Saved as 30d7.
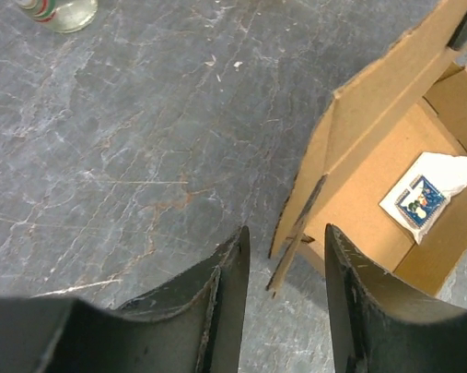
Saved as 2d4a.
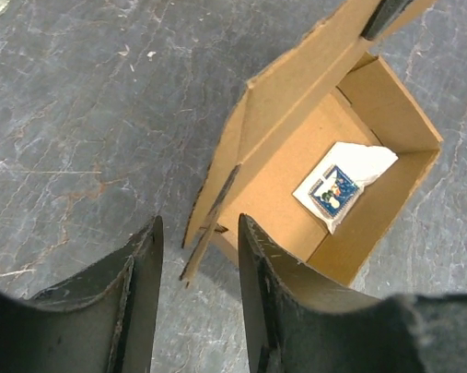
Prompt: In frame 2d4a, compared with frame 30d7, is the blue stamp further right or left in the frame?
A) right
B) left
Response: B

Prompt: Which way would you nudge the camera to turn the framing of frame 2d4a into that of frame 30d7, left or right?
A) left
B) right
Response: A

